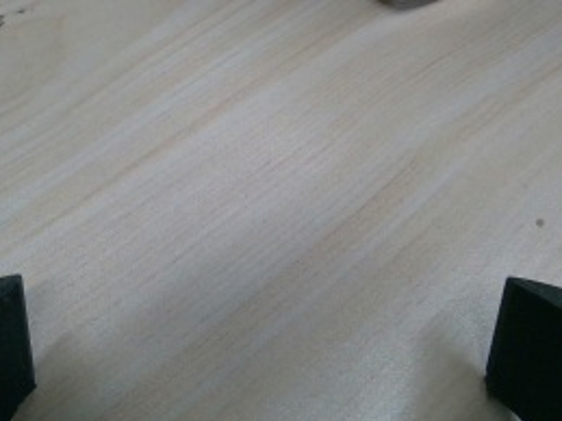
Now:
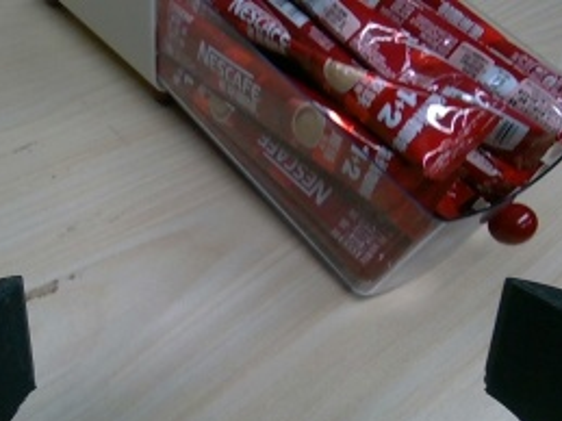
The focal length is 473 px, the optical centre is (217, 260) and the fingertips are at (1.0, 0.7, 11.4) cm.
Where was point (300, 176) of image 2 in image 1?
out of view
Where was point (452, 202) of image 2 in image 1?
out of view
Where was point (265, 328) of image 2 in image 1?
[277, 46]
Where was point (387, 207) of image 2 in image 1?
out of view
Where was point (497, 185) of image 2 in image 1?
out of view
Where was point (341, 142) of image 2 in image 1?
out of view
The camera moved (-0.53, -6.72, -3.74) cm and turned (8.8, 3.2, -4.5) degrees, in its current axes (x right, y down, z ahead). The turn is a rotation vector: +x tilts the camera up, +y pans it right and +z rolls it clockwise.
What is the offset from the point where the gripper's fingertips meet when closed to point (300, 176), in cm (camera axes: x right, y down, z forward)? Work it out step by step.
In image 1: out of view, so can't triangulate
Estimated depth ≈ 19.2 cm
Right of the camera = (x - centre x) · depth / focal length = (300 - 217) · 19.2 / 473 = 3.4 cm
Down from the camera = (y - centre y) · depth / focal length = (176 - 260) · 19.2 / 473 = -3.4 cm
Offset = (right, down, depth) - fingertips = (3.4, -3.4, 19.2) - (1.0, 0.7, 11.4) = (2.4, -4.1, 7.8) cm
Between the fingers? no
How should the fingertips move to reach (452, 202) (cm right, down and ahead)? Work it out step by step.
In image 1: out of view, so can't triangulate
Estimated depth ≈ 15.8 cm
Right of the camera = (x - centre x) · depth / focal length = (452 - 217) · 15.8 / 473 = 7.8 cm
Down from the camera = (y - centre y) · depth / focal length = (202 - 260) · 15.8 / 473 = -1.9 cm
Offset = (right, down, depth) - fingertips = (7.8, -1.9, 15.8) - (1.0, 0.7, 11.4) = (6.8, -2.6, 4.4) cm
Between the fingers? no
